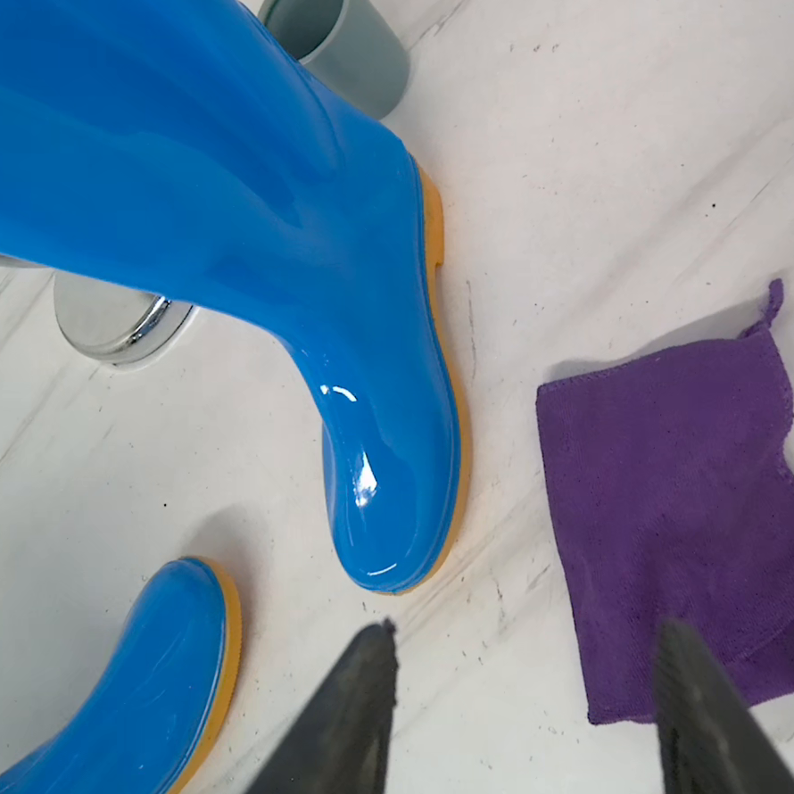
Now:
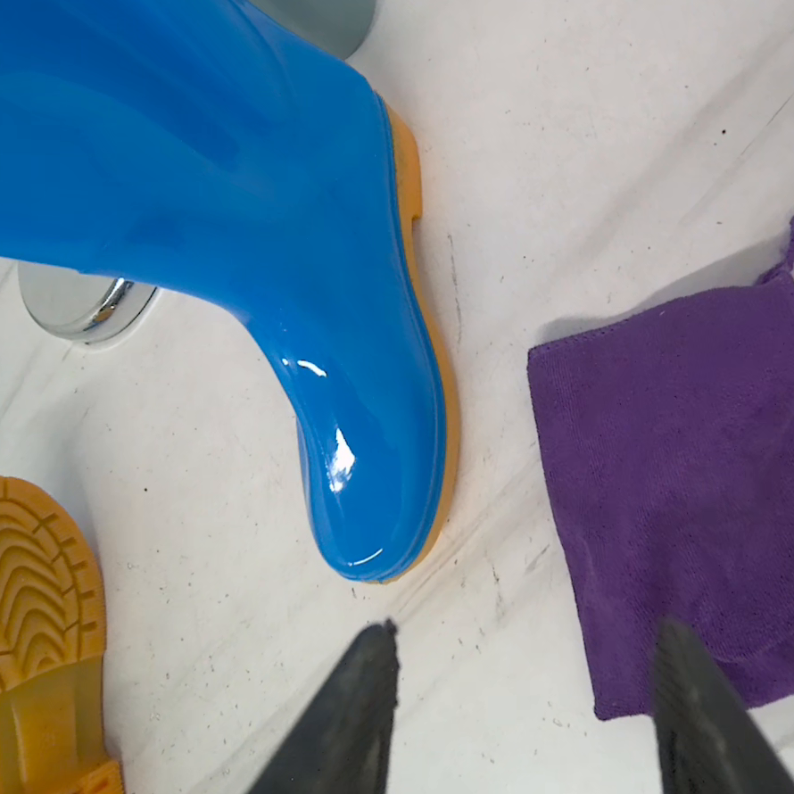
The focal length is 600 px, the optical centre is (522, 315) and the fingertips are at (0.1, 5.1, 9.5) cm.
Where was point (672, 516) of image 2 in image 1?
[663, 537]
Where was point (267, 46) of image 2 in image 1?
[325, 113]
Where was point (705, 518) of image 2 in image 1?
[691, 540]
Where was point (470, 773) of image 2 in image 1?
[469, 778]
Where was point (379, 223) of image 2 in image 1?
[408, 268]
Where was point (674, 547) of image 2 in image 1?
[664, 565]
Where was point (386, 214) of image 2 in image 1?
[414, 260]
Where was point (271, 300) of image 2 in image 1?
[316, 331]
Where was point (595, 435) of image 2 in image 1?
[596, 464]
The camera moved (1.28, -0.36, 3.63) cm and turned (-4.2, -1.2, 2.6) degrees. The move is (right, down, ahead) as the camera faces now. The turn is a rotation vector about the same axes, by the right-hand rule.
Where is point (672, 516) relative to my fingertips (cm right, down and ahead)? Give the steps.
In image 1: (663, 537)
Lens distortion: small, but non-square pixels can throw off triangulation
Depth ≈ 22.3 cm
Right of the camera ≈ 5.6 cm
Down from the camera ≈ 7.0 cm
From the fingertips = (right, down, depth) - fingertips = (5.6, 7.0, 22.3) - (0.1, 5.1, 9.5) = (5.5, 1.9, 12.8) cm
Would the fingertips close on that exact spot? no
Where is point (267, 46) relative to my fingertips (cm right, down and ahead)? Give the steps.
In image 1: (325, 113)
Lens distortion: small
Corrected for the turn = (325, 113) rotated by (4.2, 1.2, -2.6) degrees = (324, 73)
Shift in x = 324 - 267 = 57 px
Pixels from centre = 324 - 522 = -198 px
Depth = (focal length × move right - pixels from centre × move ahead) / shift = (600 × 1.28 - (-198) × 3.63) / 57 = (768 - (-718.74)) / 57 = 1486.74 / 57 = 26.1 cm
Right of the camera ≈ -11.1 cm
Down from the camera ≈ -10.9 cm
From the fingertips = (right, down, depth) - fingertips = (-11.1, -10.9, 26.1) - (0.1, 5.1, 9.5) = (-11.2, -16.0, 16.6) cm
Would the fingertips close on that exact spot? no
